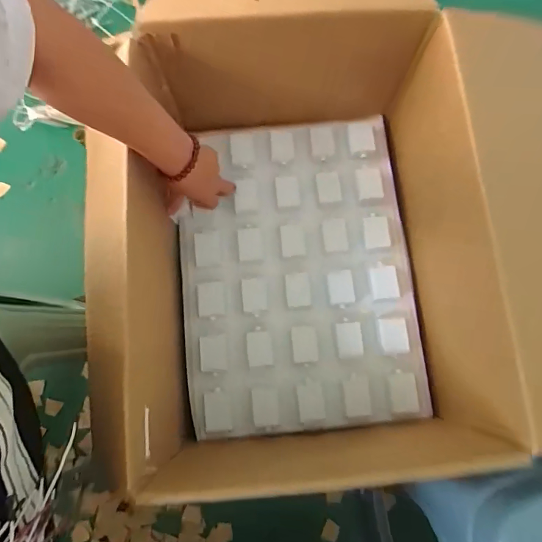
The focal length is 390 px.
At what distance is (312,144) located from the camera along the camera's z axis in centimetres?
65.0

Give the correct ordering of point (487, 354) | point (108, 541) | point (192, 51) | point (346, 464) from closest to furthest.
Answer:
point (346, 464) < point (487, 354) < point (192, 51) < point (108, 541)

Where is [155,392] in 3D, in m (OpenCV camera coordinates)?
(-0.181, 0.192, 0.613)

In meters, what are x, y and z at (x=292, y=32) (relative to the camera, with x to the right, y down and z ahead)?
(0.028, -0.303, 0.493)

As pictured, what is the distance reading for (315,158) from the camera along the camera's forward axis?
0.648m

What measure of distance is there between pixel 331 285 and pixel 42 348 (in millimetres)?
416

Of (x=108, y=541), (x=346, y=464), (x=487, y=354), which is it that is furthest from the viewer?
(x=108, y=541)

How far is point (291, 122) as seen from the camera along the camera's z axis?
0.687 meters

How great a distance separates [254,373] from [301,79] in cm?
44.9

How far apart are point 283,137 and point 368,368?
1.321ft

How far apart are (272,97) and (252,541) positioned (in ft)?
2.962

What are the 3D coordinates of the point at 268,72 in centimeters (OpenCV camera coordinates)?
(-0.4, -29.4, 57.5)

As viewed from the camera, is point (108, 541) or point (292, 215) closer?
point (292, 215)

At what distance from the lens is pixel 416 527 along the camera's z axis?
2.594ft

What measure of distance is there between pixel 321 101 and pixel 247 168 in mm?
162

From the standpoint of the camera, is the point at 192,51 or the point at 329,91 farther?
the point at 329,91

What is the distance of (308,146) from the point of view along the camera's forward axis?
651 millimetres

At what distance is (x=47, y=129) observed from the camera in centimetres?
99.9

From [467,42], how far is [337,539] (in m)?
0.940

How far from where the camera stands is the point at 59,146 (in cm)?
100.7

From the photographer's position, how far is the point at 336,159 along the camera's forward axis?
2.109 ft

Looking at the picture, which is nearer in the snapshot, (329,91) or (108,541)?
(329,91)

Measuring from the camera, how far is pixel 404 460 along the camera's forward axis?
0.403 metres
